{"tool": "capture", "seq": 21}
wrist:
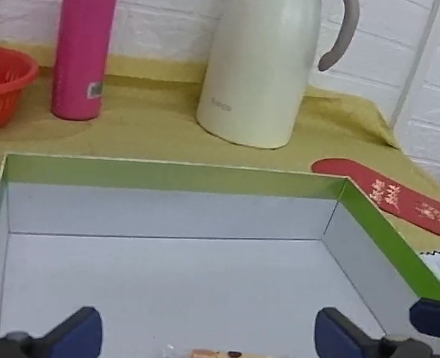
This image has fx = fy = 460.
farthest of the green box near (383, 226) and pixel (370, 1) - pixel (370, 1)
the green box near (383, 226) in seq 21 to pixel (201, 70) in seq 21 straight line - 0.389 m
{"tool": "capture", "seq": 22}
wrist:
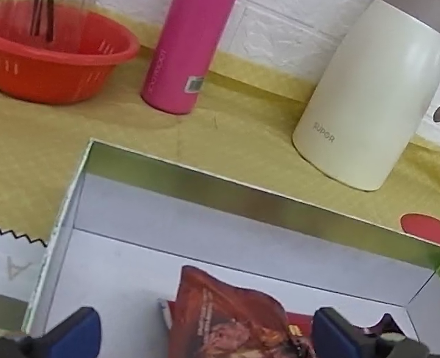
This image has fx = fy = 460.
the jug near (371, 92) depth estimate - 0.483 m
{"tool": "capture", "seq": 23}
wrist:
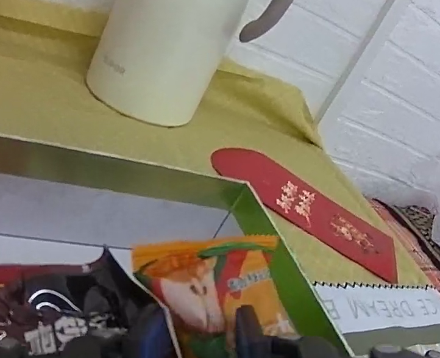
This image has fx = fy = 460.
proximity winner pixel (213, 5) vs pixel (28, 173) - pixel (28, 173)
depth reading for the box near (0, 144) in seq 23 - 0.215 m
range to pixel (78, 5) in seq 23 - 0.492 m
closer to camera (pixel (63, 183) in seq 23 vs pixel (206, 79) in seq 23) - pixel (63, 183) in seq 23
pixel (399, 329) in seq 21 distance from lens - 0.309 m
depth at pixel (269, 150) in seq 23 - 0.563 m
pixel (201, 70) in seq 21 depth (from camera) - 0.639 m
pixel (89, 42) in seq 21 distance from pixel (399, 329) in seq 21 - 0.437 m
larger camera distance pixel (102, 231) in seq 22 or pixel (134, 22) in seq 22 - pixel (134, 22) in seq 22
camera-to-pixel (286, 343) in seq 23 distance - 0.107 m
